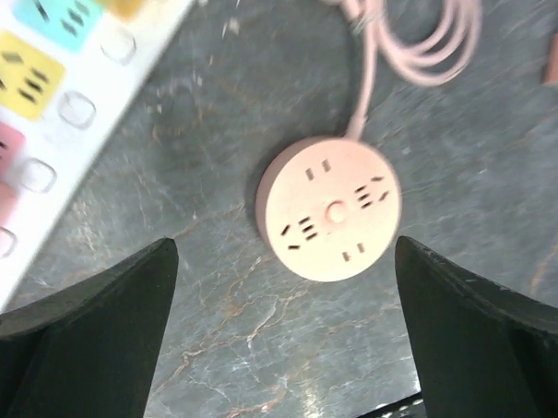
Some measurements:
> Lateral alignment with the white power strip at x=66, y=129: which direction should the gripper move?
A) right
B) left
B
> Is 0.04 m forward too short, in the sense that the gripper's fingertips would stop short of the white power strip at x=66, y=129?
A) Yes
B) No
A
